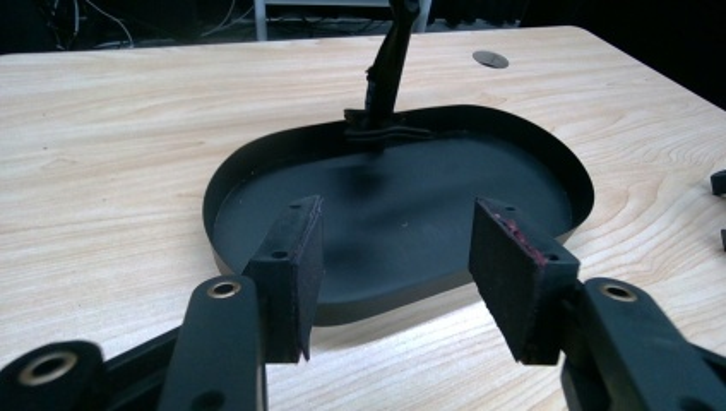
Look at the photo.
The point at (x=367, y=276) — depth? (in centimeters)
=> 24.2
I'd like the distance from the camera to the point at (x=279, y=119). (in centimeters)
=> 34.6
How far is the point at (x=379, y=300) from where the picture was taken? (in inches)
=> 8.2
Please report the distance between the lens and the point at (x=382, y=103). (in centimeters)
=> 27.6
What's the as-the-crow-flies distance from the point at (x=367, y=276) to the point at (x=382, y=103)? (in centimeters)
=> 12.7
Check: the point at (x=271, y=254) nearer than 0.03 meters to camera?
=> No.
